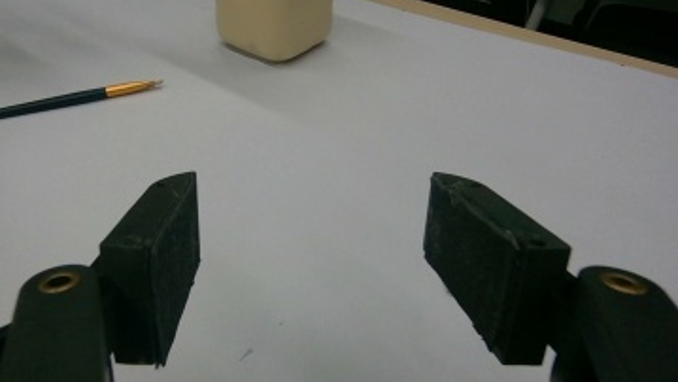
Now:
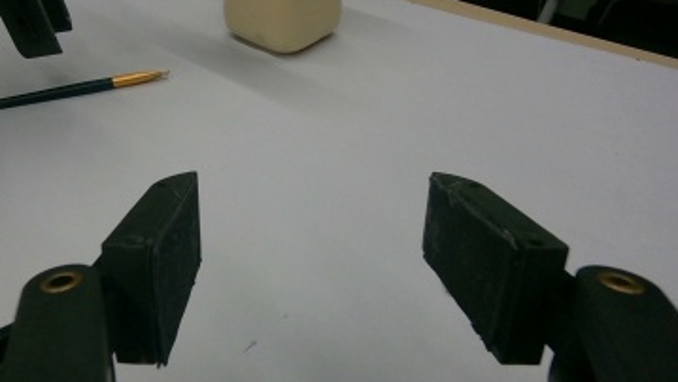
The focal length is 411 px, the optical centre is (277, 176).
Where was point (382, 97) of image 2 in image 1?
[374, 103]
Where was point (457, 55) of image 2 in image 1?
[448, 61]
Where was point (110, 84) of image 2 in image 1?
[104, 93]
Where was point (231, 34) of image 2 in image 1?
[223, 43]
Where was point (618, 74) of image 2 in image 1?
[604, 78]
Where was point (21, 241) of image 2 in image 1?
[15, 251]
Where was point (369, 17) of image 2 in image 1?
[360, 25]
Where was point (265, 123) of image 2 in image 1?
[258, 131]
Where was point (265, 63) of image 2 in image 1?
[258, 71]
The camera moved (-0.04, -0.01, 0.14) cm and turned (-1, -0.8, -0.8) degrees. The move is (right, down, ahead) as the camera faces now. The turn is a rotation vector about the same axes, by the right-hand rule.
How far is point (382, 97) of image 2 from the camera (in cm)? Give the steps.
Match in image 1: (374, 103)
Lens distortion: small
With the camera's turn undone = (374, 103) rotated by (1, 0.8, 0.8) degrees = (381, 97)
Shift in x = 381 - 382 = -1 px, too small to triangulate
Estimated depth ≈ 29.4 cm
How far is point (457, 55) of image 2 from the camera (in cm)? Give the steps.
Match in image 1: (448, 61)
Lens distortion: small
With the camera's turn undone = (448, 61) rotated by (1, 0.8, 0.8) degrees = (457, 55)
Shift in x = 457 - 457 = 0 px, too small to triangulate
Estimated depth ≈ 34.1 cm
